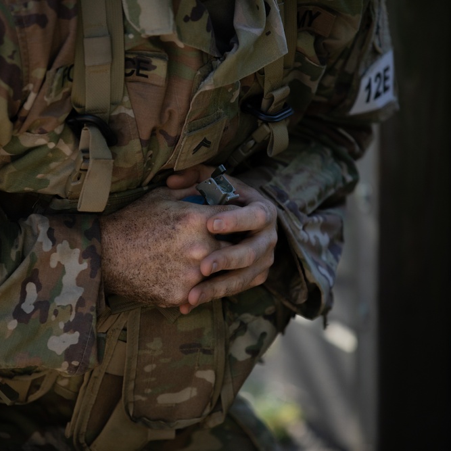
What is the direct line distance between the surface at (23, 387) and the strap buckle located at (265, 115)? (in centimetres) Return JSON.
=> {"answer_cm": 34}
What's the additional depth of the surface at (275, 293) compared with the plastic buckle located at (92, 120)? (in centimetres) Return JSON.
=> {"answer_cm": 20}
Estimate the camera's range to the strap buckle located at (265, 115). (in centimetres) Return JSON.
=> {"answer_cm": 118}
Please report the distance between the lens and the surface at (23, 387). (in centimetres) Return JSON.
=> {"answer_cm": 119}
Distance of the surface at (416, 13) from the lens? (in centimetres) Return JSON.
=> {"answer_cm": 157}
